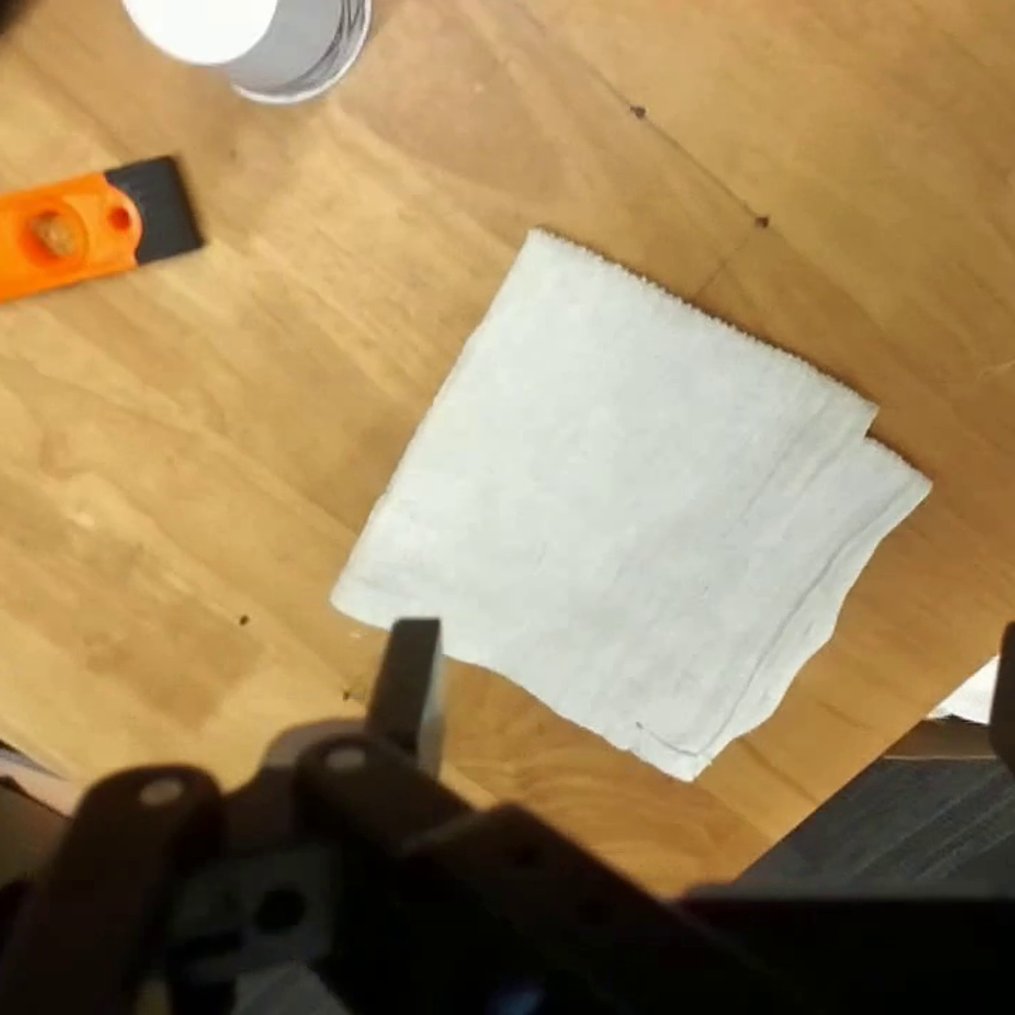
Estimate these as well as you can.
Determine the physical width of the white towel seen at (x=639, y=509). Round it. Tell me briefly.
Answer: That'd be about 8 in.
What's the distance from my viewpoint to the white towel seen at (x=639, y=509)? Round it. Tell me briefly.
Answer: Somewhere near 19 in.
